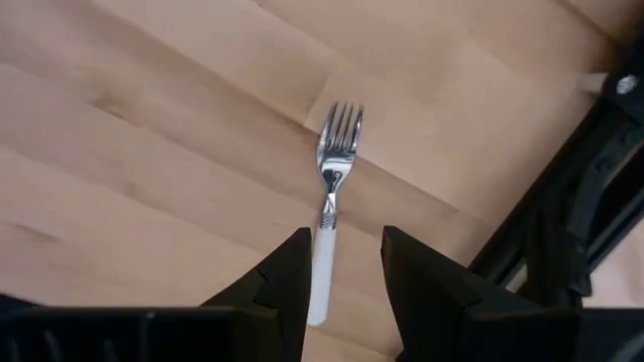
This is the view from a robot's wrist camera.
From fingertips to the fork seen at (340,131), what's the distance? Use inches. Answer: Roughly 4 in
